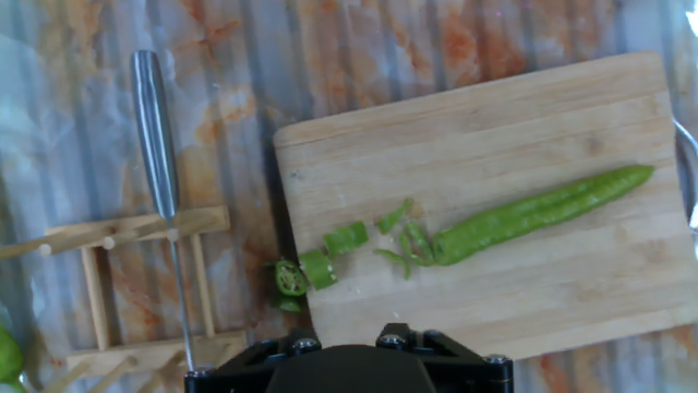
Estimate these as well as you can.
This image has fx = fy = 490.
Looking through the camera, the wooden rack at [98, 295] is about 444 millimeters away.
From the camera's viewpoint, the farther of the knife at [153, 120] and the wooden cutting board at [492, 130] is the wooden cutting board.
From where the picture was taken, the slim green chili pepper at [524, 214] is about 403 millimeters away.
